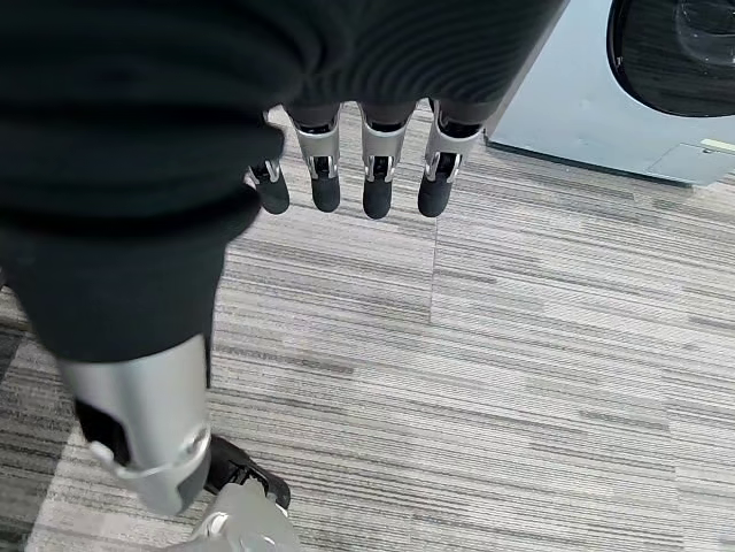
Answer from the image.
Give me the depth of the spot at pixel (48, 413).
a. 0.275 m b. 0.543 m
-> b
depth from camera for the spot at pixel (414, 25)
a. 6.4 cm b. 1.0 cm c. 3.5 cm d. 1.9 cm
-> a
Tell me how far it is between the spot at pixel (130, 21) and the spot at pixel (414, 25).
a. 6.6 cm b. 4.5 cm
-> b
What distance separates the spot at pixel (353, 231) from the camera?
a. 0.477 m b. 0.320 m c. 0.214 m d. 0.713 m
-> d
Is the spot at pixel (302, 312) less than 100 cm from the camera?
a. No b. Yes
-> b
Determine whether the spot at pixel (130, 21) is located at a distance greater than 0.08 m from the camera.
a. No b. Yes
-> a
